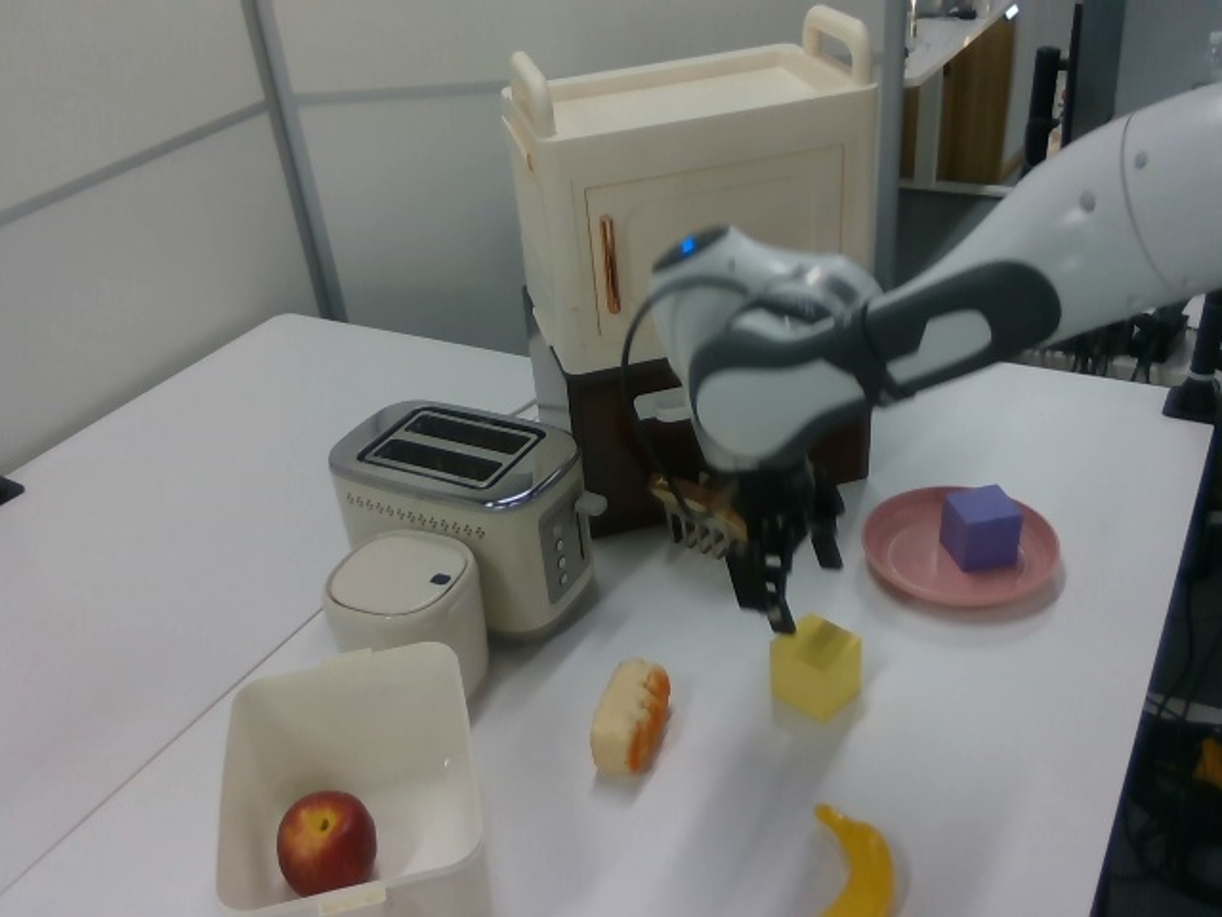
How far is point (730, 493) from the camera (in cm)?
96.6
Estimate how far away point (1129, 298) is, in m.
0.66
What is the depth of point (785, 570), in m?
0.97
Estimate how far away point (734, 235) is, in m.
0.86
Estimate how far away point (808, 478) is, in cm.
95.8
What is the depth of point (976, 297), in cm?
66.6
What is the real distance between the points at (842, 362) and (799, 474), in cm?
23.5
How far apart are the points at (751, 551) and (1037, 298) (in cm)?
35.7
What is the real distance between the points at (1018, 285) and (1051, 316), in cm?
2.8
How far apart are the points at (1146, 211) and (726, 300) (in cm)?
31.2
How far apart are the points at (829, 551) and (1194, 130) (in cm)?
52.3
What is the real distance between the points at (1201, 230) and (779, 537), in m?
0.44
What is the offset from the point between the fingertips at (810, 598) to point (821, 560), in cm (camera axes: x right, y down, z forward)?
1.5, -3.2, 2.7
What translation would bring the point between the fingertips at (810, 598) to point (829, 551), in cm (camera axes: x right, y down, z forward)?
2.0, -4.1, 1.4
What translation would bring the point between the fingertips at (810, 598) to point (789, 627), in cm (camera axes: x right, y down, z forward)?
-2.5, 2.0, -4.0
